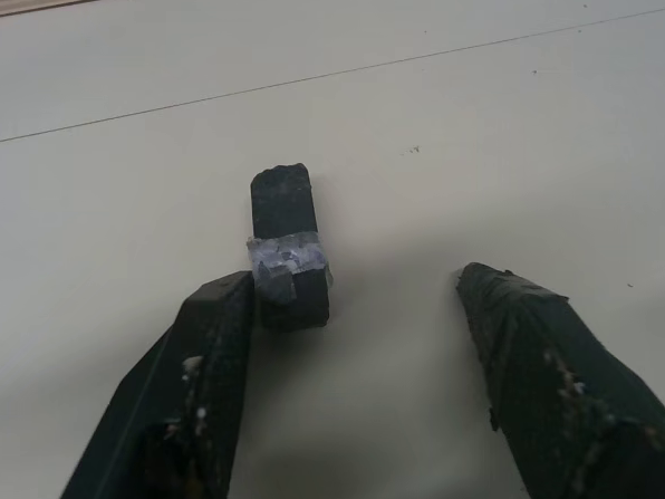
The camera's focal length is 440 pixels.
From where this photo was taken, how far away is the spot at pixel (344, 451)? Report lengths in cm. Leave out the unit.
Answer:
9.3
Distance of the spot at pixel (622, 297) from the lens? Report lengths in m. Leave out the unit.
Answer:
0.108
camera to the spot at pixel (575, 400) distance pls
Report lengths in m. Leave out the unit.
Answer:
0.062
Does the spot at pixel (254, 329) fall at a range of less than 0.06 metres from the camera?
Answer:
no
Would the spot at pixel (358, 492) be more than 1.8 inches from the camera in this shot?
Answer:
yes
